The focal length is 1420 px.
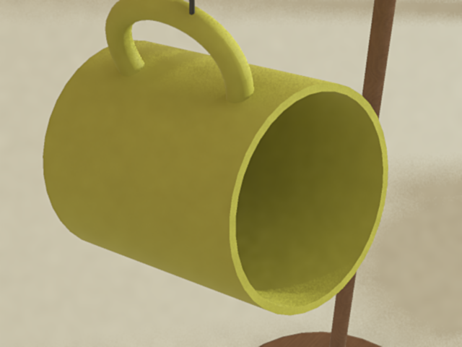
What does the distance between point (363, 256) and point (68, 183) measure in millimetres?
115

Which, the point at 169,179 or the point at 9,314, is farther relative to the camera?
the point at 9,314

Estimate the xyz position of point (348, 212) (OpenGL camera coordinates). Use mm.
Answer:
(45, -15, -549)

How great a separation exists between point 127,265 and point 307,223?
45.8 cm

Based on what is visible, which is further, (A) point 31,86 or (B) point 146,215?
(A) point 31,86

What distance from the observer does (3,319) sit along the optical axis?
0.973m

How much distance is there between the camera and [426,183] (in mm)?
1055

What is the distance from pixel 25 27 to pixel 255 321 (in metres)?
0.334

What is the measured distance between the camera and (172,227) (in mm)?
504

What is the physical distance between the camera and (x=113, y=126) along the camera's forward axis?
0.524m

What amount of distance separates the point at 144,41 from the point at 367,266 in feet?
1.546

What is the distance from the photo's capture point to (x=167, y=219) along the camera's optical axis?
505 mm

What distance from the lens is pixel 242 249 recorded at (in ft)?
1.859

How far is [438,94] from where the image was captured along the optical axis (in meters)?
1.112

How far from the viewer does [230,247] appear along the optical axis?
1.589 ft

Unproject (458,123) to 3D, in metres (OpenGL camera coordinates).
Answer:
(0.174, 0.038, -1.092)

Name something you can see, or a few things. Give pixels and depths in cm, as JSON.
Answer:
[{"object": "mug", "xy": [189, 151], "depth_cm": 49.6}]

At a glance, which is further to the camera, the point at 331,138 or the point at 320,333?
the point at 320,333
